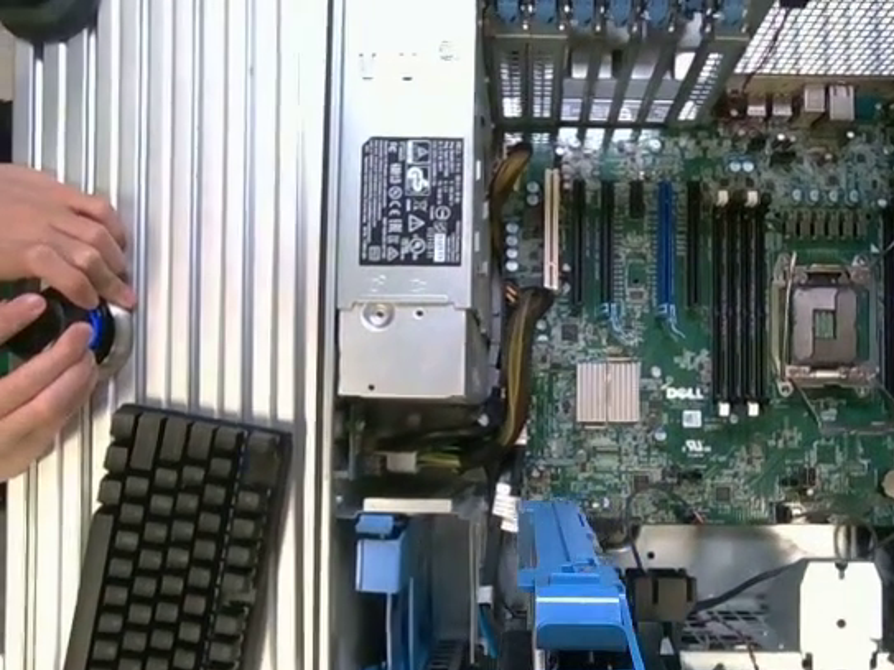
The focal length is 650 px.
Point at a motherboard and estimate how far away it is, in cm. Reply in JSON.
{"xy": [745, 338], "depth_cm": 46.4}
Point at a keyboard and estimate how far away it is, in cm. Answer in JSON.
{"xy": [191, 493], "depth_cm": 45.4}
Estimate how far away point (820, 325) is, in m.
0.465
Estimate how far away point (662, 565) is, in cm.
47.0
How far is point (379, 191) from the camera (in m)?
0.320
